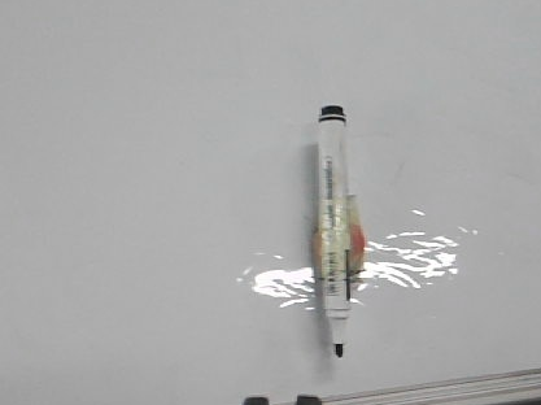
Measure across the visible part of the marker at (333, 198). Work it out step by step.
Real size ≈ 12.8 cm
Edges: (333, 105), (333, 342)
Size in pixels = 342 - 105 = 237 px
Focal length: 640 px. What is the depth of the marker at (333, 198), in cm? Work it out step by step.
Distance from the camera = focal length · real size / size in pixels = 640 · 12.8 / 237 = 34.6 cm
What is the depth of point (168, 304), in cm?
35.6
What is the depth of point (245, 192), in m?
0.367
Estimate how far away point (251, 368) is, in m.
0.356
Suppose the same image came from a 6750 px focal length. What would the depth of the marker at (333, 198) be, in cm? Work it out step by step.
Distance from the camera = focal length · real size / size in pixels = 6750 · 12.8 / 237 = 364.6 cm
